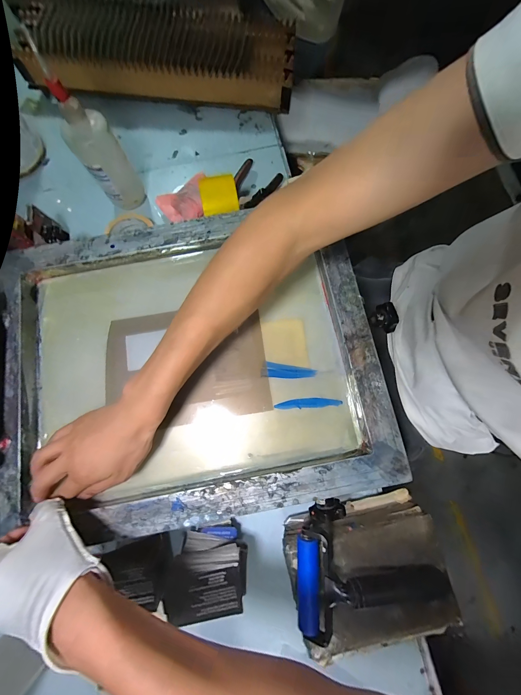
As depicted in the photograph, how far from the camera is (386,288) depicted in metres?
0.474

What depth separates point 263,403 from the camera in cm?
34.4

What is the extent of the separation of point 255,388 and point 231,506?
5.58 inches

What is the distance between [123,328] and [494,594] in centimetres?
171.9

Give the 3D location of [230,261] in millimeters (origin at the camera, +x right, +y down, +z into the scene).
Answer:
(-28, -81, 239)

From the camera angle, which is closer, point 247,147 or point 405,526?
point 405,526

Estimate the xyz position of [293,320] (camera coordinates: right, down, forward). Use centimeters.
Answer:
(4.7, -4.0, 36.8)

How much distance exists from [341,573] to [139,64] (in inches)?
37.80

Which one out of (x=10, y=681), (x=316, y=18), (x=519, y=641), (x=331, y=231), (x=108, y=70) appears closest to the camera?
(x=331, y=231)

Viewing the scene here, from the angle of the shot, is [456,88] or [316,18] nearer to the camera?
[456,88]

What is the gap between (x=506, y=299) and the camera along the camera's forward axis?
191 millimetres

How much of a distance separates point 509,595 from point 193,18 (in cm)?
218.0

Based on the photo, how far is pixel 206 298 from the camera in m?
0.250

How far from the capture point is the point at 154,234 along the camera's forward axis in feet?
1.203

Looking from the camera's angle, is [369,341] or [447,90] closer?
[447,90]

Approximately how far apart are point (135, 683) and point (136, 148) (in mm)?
800

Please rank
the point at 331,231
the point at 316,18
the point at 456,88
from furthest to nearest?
the point at 316,18 → the point at 331,231 → the point at 456,88

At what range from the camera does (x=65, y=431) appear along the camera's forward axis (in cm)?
31.5

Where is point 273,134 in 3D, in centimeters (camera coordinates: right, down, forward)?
(2.9, -46.5, 55.5)

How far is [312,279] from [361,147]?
186 millimetres

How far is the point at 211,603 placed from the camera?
0.304 meters

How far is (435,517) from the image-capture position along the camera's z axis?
1.219m

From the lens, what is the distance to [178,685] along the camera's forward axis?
7.13 inches
